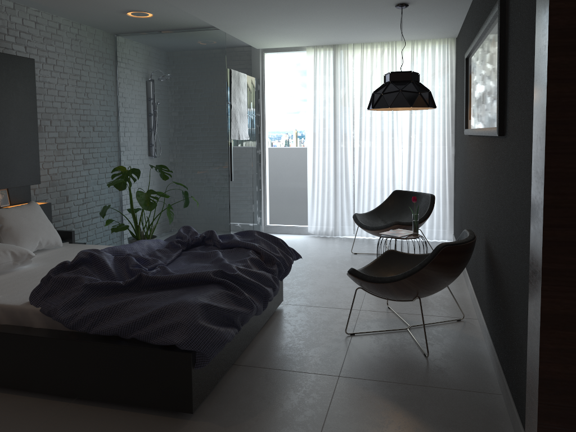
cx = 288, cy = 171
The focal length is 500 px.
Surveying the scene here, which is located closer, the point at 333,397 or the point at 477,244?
the point at 333,397

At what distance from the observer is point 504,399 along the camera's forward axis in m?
2.50

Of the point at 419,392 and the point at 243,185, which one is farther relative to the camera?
the point at 243,185

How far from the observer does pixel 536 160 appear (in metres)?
1.02

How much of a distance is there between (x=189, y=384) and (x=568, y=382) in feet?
5.96

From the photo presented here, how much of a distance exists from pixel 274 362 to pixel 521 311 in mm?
1459

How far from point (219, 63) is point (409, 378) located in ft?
12.9

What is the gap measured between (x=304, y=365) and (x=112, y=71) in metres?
4.29

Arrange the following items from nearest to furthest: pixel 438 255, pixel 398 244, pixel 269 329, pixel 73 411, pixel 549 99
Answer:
pixel 549 99
pixel 73 411
pixel 438 255
pixel 269 329
pixel 398 244

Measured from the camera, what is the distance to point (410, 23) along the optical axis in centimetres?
513

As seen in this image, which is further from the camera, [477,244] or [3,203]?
[3,203]

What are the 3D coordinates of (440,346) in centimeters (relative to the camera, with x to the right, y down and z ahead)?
(97, 111, 316)

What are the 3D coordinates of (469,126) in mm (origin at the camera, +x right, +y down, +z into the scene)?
(1588, -392, 4351)

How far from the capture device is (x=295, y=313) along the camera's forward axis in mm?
3782

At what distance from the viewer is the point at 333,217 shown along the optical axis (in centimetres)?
653

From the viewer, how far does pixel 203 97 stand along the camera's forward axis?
18.5 feet

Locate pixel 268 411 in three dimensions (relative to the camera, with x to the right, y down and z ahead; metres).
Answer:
(-0.10, 1.18, 2.44)

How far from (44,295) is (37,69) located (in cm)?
275

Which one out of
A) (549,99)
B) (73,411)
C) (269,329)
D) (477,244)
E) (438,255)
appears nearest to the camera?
(549,99)

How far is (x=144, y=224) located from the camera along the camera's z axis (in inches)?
235

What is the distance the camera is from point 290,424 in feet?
7.65

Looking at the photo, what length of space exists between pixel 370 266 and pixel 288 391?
1.30 m

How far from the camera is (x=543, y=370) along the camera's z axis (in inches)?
38.6
